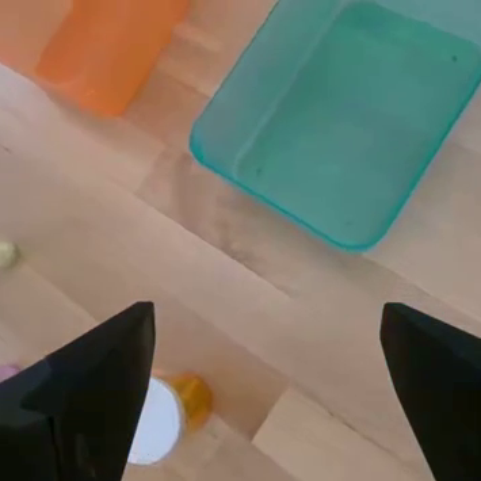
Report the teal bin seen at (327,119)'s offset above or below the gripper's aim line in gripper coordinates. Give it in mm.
Shift 27 millimetres up.
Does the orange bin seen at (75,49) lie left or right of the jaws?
Going by the photo, left.
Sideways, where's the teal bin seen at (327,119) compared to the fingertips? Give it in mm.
Just about 55 millimetres right.
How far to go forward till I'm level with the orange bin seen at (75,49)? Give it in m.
Still 0.33 metres.
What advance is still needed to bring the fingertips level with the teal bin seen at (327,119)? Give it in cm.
That'd be 23 centimetres.
